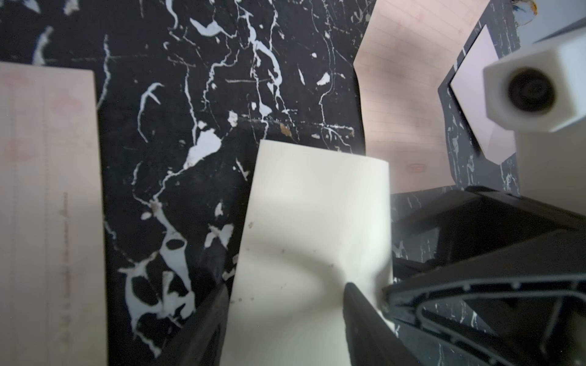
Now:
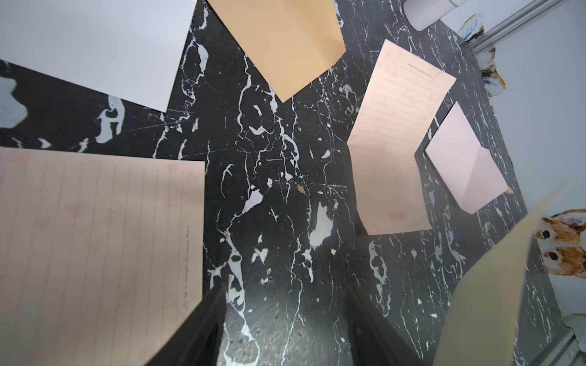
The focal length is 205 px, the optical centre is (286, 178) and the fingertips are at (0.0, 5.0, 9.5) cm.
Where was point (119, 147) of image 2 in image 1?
out of view
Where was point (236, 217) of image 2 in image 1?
[172, 175]
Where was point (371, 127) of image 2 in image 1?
[390, 40]
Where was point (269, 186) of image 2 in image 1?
[232, 124]
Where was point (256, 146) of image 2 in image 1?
[206, 56]
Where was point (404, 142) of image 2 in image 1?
[428, 69]
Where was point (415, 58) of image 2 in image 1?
out of view
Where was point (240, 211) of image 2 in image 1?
[179, 166]
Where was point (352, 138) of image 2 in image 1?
[361, 58]
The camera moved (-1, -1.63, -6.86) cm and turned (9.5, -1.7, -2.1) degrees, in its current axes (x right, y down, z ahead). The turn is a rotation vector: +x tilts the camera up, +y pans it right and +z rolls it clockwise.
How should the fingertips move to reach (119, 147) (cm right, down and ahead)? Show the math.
In image 1: out of view, so can't triangulate
Depth by eye ≈ 13.8 cm
Right of the camera ≈ -11.3 cm
Down from the camera ≈ -1.9 cm
Offset = (right, down, depth) − fingertips = (-11.3, -1.9, 13.8) − (0.0, 5.0, 9.5) = (-11.3, -6.9, 4.3) cm
Between the fingers? no
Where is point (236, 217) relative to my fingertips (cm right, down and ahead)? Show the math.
In image 1: (172, 175)
Lens distortion: small
Without the rotation = (172, 175) rotated by (-9.5, 1.7, 2.1) degrees = (178, 205)
Disparity in x = 178 − 236 = -58 px
Pixels from centre = 178 − 286 = -108 px
Depth = (focal length × move right − pixels from centre × move ahead) / disparity = (205 × (-1) − (-108) × (-6.86)) / (-58) = (-205 − 740.88) / (-58) = -945.88 / (-58) = 16.3 cm
Right of the camera ≈ -4.0 cm
Down from the camera ≈ 2.9 cm
Offset = (right, down, depth) − fingertips = (-4.0, 2.9, 16.3) − (0.0, 5.0, 9.5) = (-4.0, -2.1, 6.8) cm
Between the fingers? no
